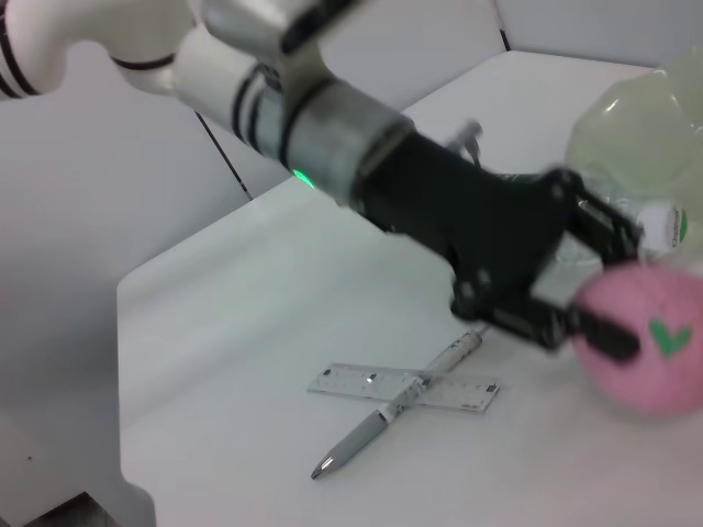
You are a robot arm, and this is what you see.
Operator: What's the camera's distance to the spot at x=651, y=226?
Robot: 39.6 cm
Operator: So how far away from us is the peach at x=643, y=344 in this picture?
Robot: 29.1 cm
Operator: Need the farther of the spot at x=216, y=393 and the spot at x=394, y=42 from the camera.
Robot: the spot at x=394, y=42
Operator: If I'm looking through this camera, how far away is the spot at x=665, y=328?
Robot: 28.7 cm
